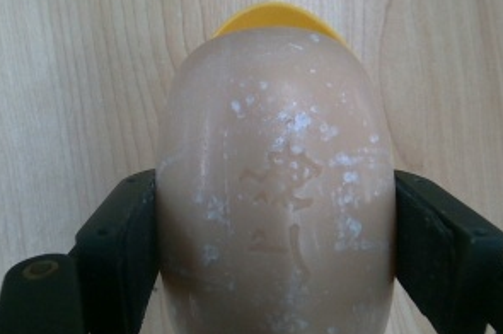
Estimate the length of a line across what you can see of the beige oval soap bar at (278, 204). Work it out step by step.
True size: about 5.4 cm
Opposite edges: (157, 204), (393, 204)
Apparent size = 393 - 157 = 236 px
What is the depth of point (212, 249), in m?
0.076
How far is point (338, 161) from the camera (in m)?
0.076
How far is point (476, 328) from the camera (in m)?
0.071
